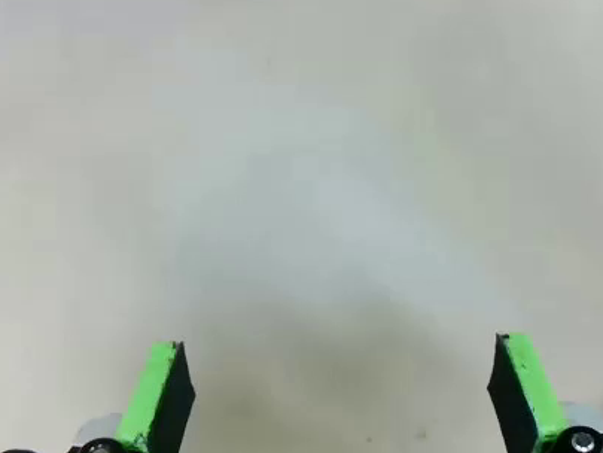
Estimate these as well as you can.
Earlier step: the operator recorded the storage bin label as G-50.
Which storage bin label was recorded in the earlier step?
The recorded storage bin label was G-50.
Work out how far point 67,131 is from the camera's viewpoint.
24.6cm
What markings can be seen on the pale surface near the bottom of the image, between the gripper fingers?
Small, faint brownish specks
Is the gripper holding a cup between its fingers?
No, it is not.
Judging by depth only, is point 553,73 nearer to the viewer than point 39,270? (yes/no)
no
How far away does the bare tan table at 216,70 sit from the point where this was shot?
25.6cm
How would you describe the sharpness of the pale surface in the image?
The pale surface appears soft and blurry, with little fine detail visible.
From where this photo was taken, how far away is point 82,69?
24.9cm
